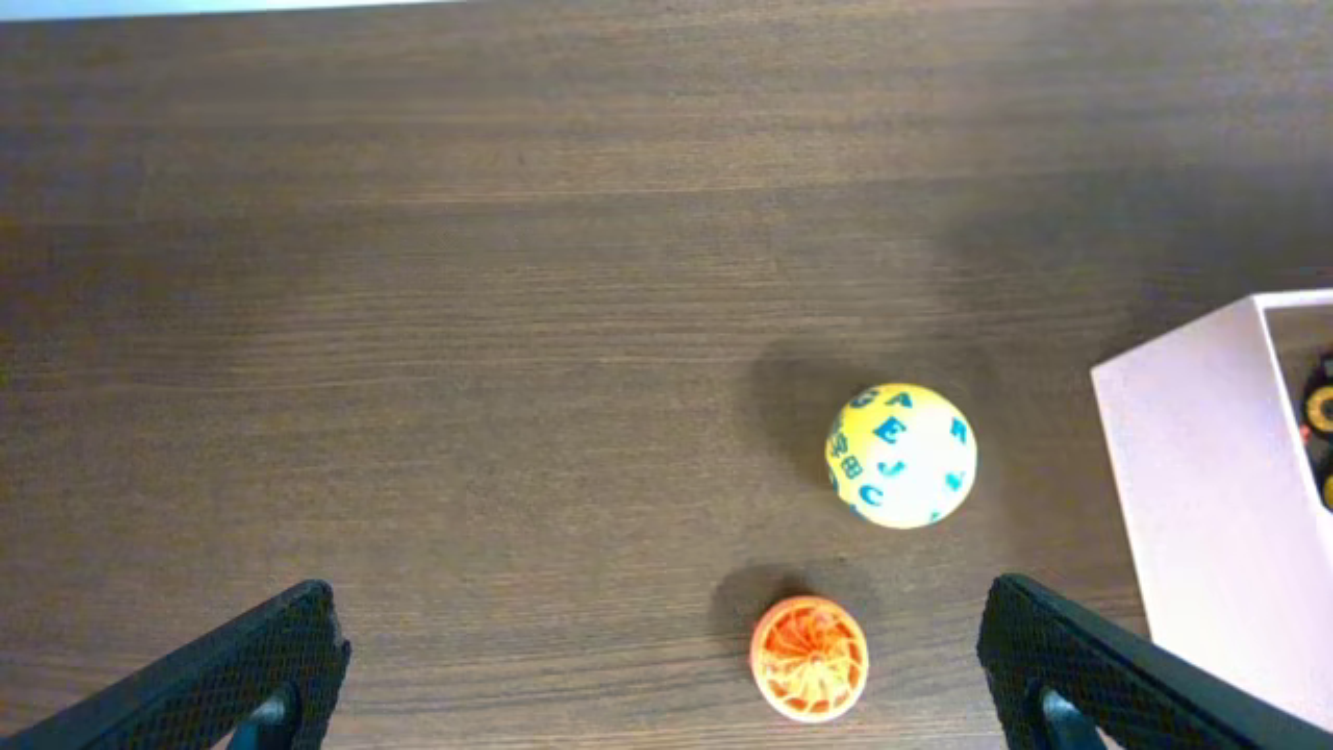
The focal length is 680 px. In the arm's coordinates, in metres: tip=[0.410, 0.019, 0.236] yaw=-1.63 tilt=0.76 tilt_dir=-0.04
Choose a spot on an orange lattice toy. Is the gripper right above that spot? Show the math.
Orange lattice toy: at (807, 646)
Spot straight below the gripper: (675, 596)
Error right in the picture ≈ 0.058 m
Error up in the picture ≈ -0.021 m
Picture right, in the arm's axes = (cos(yaw), sin(yaw)) = (cos(-1.63), sin(-1.63)) = (-0.059, -0.998)
Picture up, in the arm's axes = (-sin(yaw), cos(yaw)) = (0.998, -0.059)
Move = error right × picture right + error up × picture up = 0.058 × (-0.059, -0.998) + (-0.021) × (0.998, -0.059) = (-0.024, -0.057) m
New position = tip + move = (0.410, 0.019) + (-0.024, -0.057) = (0.386, -0.038) m
Length of the move = √((-0.024)² + (-0.057)²) = 0.062 m
Lined up (within 0.02 m)? 0.062 ≥ 0.02, so no
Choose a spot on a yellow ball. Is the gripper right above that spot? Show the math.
Yellow ball: at (900, 448)
Spot straight below the gripper: (675, 596)
Error right in the picture ≈ 0.096 m
Error up in the picture ≈ 0.062 m
Picture right, in the arm's axes = (cos(yaw), sin(yaw)) = (cos(-1.63), sin(-1.63)) = (-0.059, -0.998)
Picture up, in the arm's axes = (-sin(yaw), cos(yaw)) = (0.998, -0.059)
Move = error right × picture right + error up × picture up = 0.096 × (-0.059, -0.998) + 0.062 × (0.998, -0.059) = (0.056, -0.099) m
New position = tip + move = (0.410, 0.019) + (0.056, -0.099) = (0.466, -0.080) m
Length of the move = √(0.056² + (-0.099)²) = 0.114 m
Lined up (within 0.02 m)? 0.114 ≥ 0.02, so no
